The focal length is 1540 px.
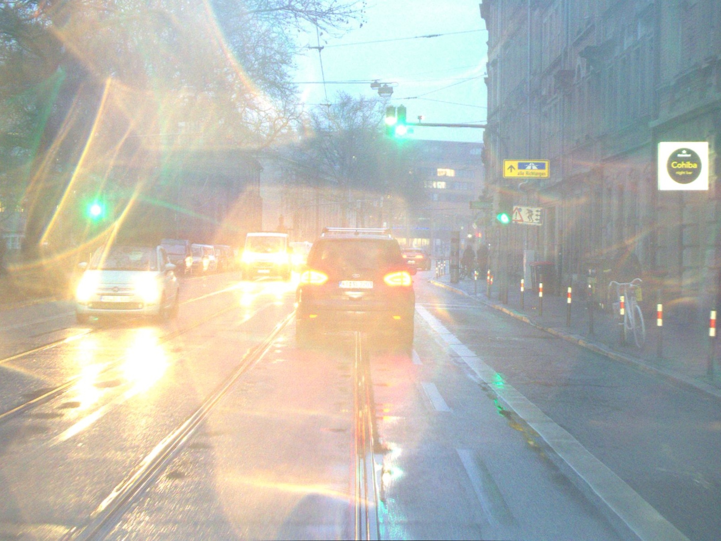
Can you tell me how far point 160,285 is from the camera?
94.8 feet

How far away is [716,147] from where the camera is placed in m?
29.1

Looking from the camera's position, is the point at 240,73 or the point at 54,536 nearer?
the point at 54,536

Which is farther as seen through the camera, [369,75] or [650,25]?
[369,75]

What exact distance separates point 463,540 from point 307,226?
49.2 ft

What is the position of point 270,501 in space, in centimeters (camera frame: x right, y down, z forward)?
(-54, 137, 926)

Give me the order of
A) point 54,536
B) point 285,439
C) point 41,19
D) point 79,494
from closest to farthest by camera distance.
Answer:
1. point 54,536
2. point 79,494
3. point 285,439
4. point 41,19

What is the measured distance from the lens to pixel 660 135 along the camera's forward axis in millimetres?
35923

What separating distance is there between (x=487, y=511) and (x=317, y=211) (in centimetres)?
1425

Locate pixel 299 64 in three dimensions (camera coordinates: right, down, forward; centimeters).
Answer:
(-259, -866, 6534)

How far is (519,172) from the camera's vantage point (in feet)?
148

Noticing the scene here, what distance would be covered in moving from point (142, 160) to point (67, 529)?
182 feet

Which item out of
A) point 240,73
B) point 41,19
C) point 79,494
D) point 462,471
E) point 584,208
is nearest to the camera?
point 79,494

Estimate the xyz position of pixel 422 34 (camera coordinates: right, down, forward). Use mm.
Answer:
(1786, -6815, 44947)

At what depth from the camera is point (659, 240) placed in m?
36.1

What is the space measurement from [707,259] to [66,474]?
2269cm

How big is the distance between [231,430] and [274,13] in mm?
30947

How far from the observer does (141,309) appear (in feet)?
94.6

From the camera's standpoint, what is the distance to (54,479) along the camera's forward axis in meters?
9.91

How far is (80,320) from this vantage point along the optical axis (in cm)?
2875

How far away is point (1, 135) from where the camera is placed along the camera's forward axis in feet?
225

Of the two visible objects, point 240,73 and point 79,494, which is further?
point 240,73

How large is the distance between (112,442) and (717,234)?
2113 centimetres
